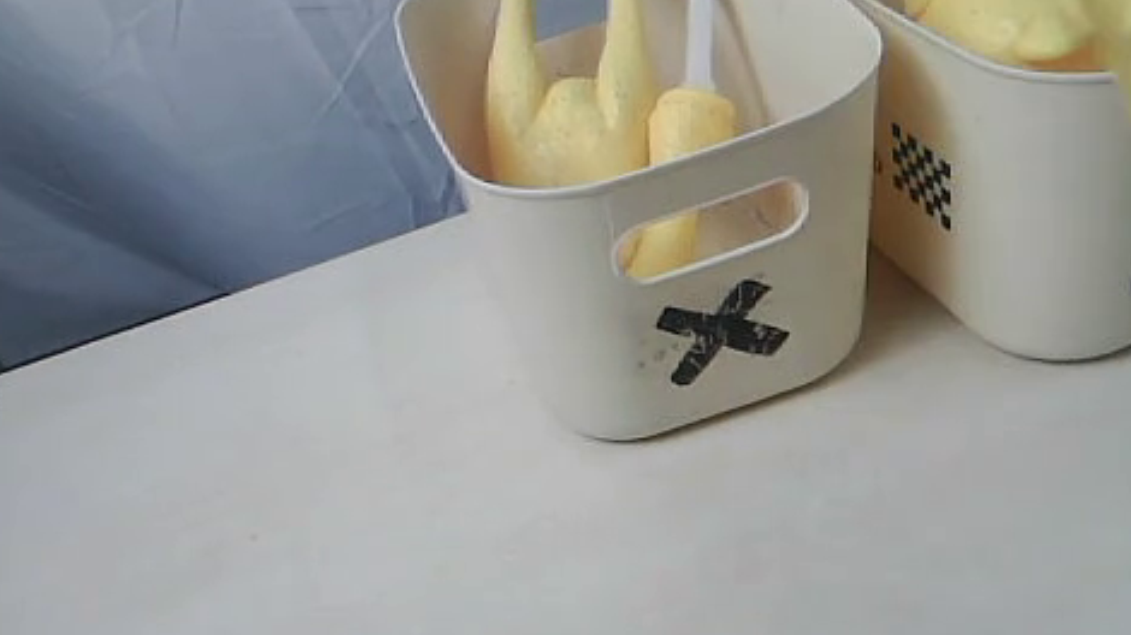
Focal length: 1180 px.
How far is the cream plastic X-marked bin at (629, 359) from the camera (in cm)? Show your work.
Actual size ≈ 16.2 cm
Opposite edges: (468, 204), (867, 204)
Size in the image = 867 - 468 = 399 px
Distance = focal length * actual size / size in the image = 1180 * 16.2 / 399 = 47.9 cm
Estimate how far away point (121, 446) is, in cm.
62.5
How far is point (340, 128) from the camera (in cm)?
81.3
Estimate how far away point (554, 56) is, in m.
0.621
